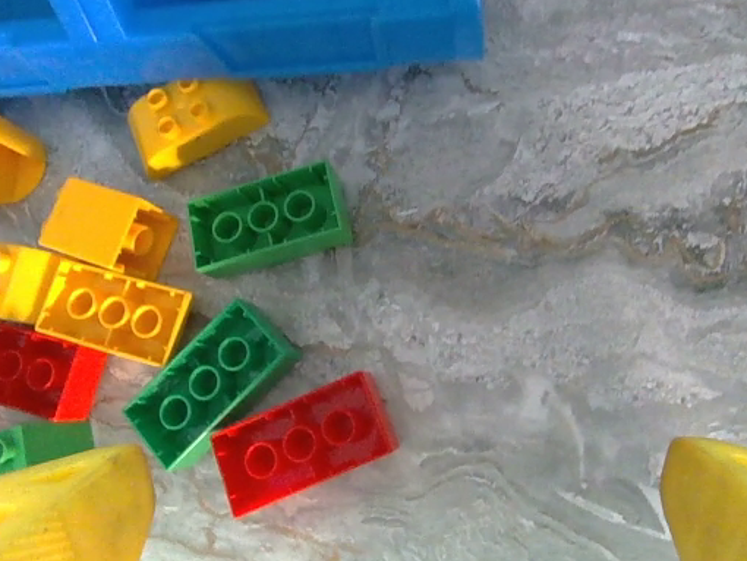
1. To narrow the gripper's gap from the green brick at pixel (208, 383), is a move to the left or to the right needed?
left
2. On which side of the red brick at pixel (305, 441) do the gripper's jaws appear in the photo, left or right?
right
